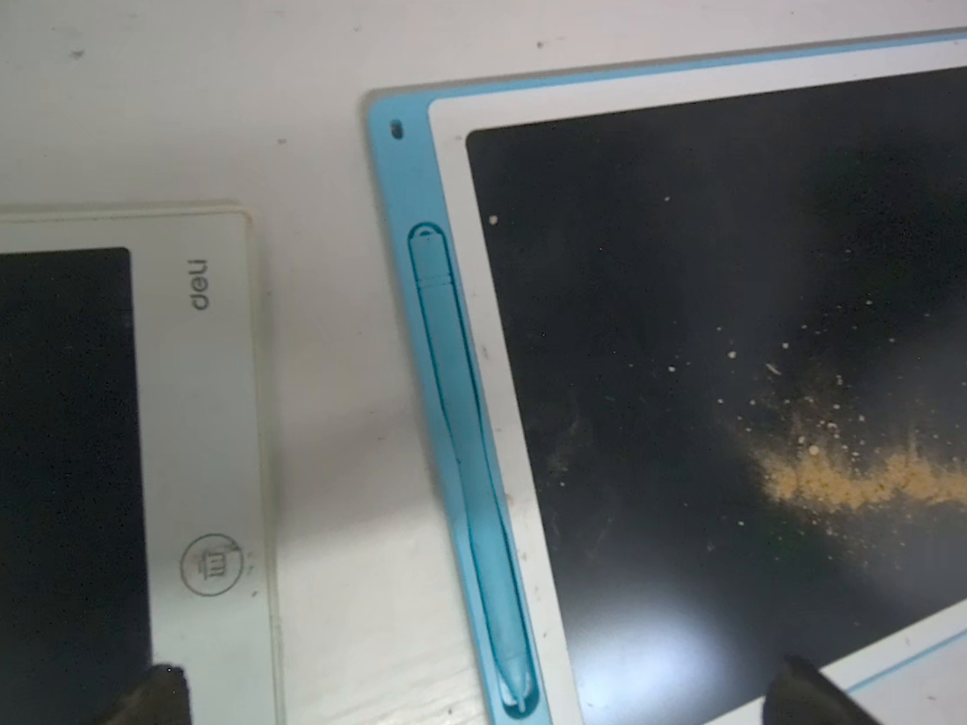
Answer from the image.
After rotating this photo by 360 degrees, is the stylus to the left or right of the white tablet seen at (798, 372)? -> left
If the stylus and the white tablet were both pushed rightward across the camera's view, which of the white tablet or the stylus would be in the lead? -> the white tablet
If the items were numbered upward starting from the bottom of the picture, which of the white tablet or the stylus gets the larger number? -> the stylus
